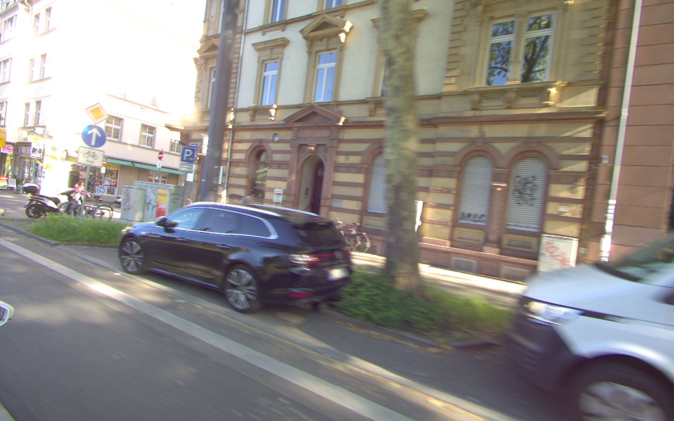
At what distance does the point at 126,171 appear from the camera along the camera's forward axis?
2935cm

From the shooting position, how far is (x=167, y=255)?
5.72 metres

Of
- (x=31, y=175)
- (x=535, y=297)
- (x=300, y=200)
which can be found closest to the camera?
(x=535, y=297)

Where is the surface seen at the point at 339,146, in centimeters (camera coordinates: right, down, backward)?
(5, -285, -1386)

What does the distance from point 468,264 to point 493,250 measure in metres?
0.83

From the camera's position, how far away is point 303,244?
460 cm

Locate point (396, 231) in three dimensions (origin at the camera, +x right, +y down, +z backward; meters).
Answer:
(0.88, 0.16, -5.25)

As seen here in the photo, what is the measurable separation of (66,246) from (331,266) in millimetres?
6946

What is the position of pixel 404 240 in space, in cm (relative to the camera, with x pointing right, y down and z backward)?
(100, 30, -523)

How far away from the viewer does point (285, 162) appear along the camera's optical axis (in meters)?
15.2

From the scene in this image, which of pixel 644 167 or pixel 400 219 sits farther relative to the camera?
pixel 644 167

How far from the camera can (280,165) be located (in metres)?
15.5

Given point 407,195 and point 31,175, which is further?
point 31,175

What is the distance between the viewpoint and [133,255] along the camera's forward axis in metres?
6.31

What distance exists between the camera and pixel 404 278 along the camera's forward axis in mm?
5222

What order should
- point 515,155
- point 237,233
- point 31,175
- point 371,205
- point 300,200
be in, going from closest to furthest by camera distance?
point 237,233, point 515,155, point 371,205, point 300,200, point 31,175

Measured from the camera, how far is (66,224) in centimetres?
893

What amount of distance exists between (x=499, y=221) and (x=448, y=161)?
248 cm

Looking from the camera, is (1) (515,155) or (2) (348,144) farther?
(2) (348,144)

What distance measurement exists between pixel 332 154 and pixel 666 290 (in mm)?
12096

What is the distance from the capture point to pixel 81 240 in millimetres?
8435

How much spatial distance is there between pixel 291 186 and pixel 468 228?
7.50 metres

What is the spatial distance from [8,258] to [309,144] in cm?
1013
